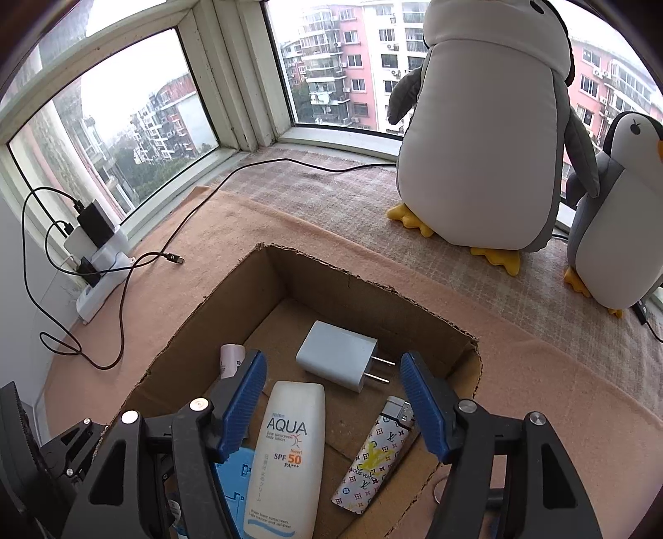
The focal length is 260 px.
[request] How far from the camera would you say the spot at pixel <274, 475> is (inches)? Leave out the unit.
[reply] 4.6
[request] I'm checking: the spot at pixel <247, 314> further than 18 inches from the camera? True or false?
[reply] false
[request] Give me the range from the camera to the spot at pixel <453, 313>. Report lengths in inches. Leave out the unit.
[reply] 7.7
[request] How far off is the spot at pixel <171, 422> from whoever took this picture (inches)? Leave out the unit.
[reply] 2.5
